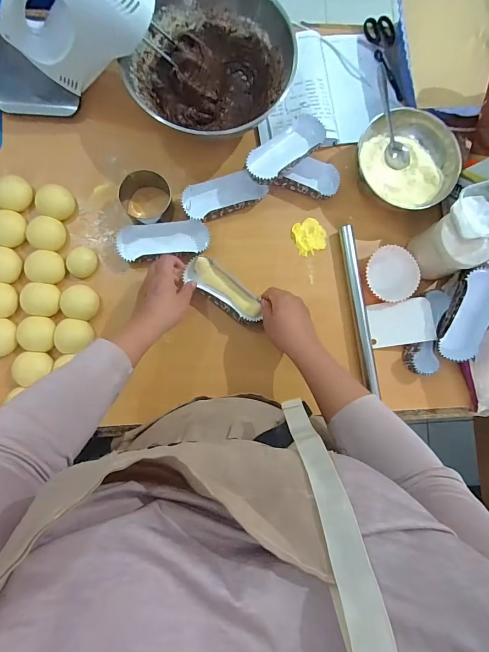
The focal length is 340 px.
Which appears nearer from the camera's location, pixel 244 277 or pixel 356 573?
pixel 356 573

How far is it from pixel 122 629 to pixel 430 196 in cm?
69.1

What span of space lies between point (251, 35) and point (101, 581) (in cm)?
75.2

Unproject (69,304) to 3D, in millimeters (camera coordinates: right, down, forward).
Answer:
(-279, -34, 549)

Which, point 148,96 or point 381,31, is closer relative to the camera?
point 148,96

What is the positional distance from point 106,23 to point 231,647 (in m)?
0.66

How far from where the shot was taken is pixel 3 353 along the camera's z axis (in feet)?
1.75

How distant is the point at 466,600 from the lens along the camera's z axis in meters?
0.17

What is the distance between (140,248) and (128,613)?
50.9 centimetres

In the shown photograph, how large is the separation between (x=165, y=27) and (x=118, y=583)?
742 mm

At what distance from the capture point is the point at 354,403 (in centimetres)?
41.4

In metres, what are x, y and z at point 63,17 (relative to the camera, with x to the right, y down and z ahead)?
(-0.244, -0.415, 0.463)

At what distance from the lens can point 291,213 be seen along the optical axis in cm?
59.6

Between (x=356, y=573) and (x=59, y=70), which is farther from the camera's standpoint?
(x=59, y=70)

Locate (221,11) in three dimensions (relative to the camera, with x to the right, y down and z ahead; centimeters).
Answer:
(-3.9, -52.7, 57.8)

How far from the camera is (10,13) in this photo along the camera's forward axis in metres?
0.47

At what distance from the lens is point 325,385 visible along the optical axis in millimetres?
449

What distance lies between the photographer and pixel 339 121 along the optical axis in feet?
2.06

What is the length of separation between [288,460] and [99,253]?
0.48 meters

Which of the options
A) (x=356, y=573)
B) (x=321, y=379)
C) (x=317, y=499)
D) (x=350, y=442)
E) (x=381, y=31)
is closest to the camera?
(x=356, y=573)

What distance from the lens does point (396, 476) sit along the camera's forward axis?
34.8 cm

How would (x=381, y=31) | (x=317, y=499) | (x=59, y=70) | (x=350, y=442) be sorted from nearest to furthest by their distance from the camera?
(x=317, y=499)
(x=350, y=442)
(x=59, y=70)
(x=381, y=31)

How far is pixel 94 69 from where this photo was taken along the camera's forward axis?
0.53 meters
